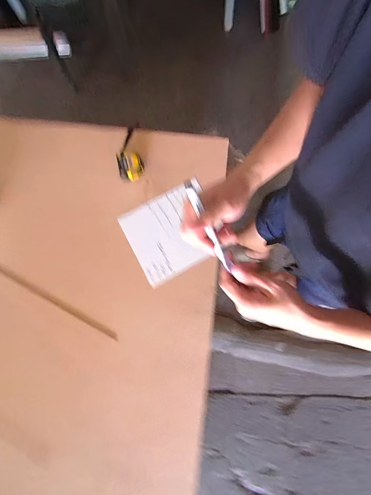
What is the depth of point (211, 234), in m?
0.332
